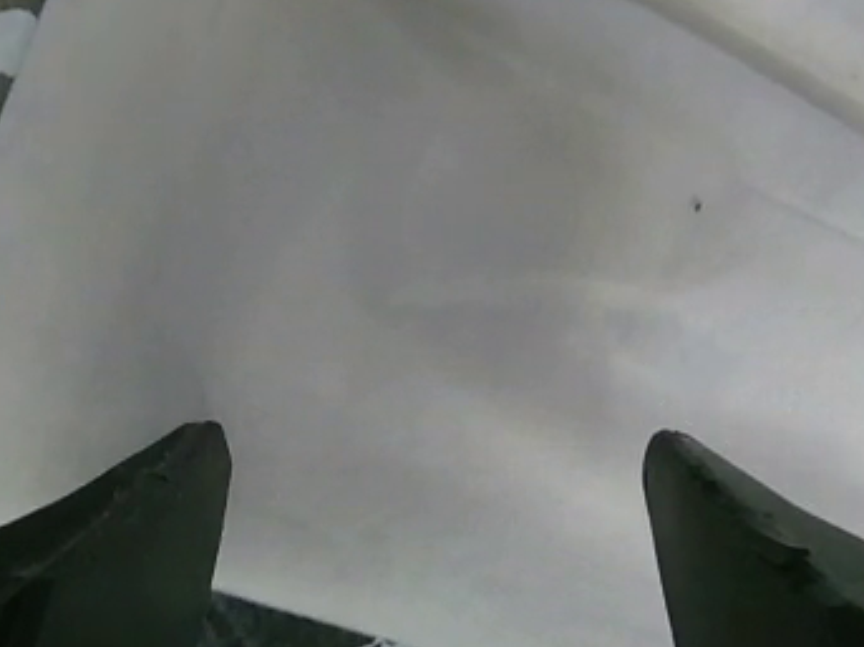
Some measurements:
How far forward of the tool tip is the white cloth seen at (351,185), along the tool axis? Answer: The axial distance from the jaws to the white cloth seen at (351,185) is 1.3 inches.
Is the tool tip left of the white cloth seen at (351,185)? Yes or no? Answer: no
